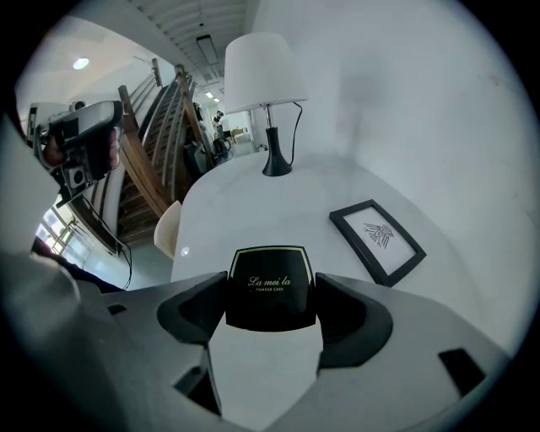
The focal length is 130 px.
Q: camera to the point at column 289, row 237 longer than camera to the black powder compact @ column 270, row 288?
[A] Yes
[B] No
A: [A]
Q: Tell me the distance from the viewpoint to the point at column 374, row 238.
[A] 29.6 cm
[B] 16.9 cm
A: [B]
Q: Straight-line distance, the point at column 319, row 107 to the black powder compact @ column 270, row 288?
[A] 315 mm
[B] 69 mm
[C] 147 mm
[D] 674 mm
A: [D]
